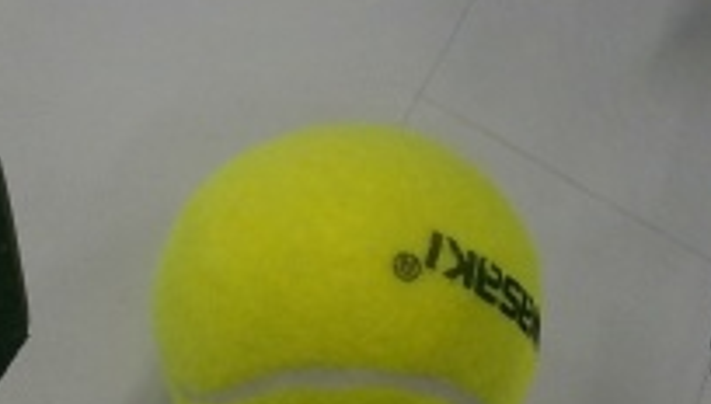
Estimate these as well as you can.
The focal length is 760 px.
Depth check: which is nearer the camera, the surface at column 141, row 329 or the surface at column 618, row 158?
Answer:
the surface at column 141, row 329
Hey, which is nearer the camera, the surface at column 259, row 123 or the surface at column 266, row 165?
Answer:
the surface at column 266, row 165
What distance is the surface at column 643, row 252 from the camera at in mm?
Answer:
approximately 192 mm
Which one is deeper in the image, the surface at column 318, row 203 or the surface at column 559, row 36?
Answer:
the surface at column 559, row 36
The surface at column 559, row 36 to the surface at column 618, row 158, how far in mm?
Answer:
approximately 38 mm
